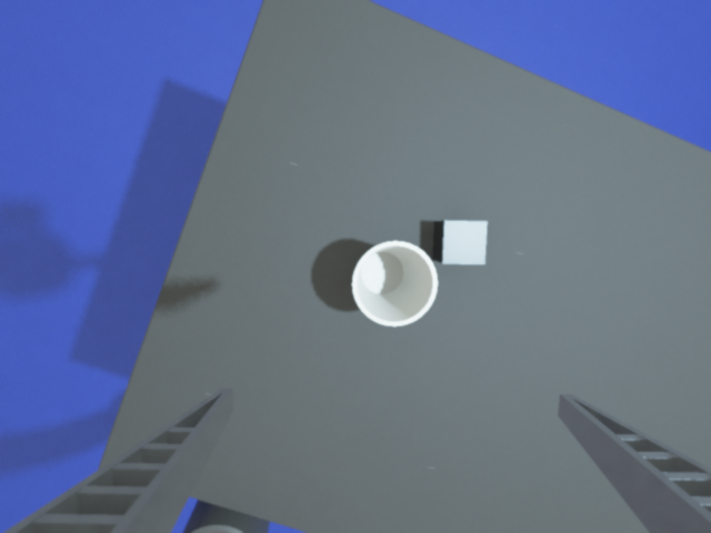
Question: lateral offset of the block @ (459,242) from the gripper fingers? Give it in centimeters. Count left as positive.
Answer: -8.2

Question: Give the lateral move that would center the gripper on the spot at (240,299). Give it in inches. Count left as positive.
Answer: 5.0

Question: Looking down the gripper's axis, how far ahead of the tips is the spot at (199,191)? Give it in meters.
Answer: 0.316

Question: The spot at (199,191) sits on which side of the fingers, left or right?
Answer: left

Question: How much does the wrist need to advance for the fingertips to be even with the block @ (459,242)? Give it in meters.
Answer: 0.294

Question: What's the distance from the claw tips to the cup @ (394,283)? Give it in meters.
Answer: 0.325

